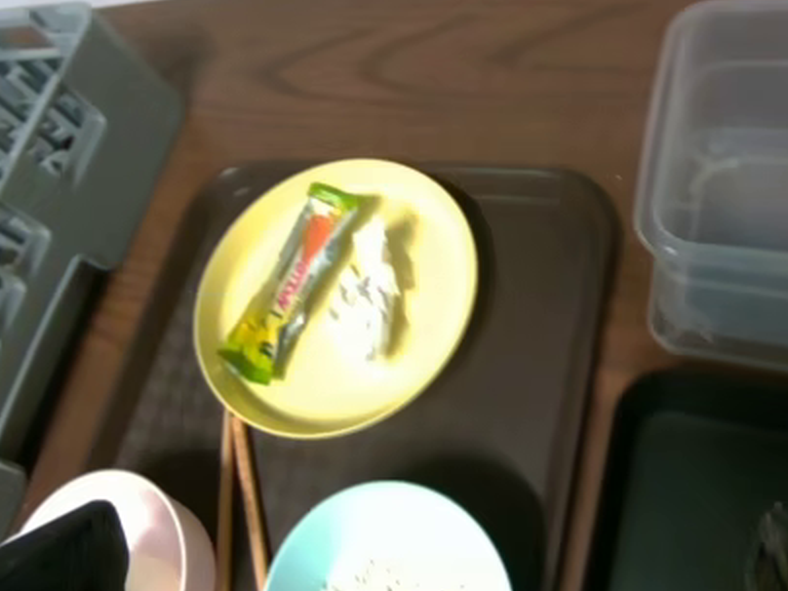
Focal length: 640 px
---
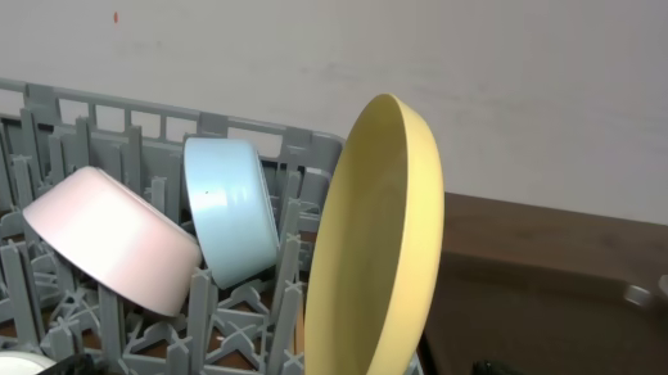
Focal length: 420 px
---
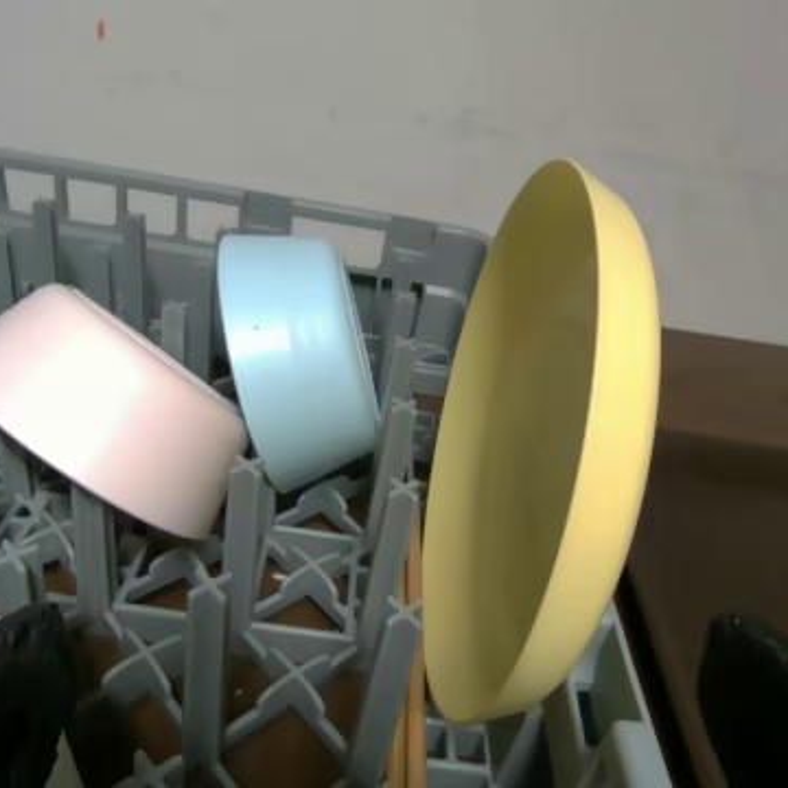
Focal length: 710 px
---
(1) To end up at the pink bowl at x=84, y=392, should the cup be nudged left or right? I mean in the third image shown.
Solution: Left
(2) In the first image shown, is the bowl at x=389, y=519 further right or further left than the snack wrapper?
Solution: Right
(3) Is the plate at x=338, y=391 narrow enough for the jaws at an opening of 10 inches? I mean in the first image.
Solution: Yep
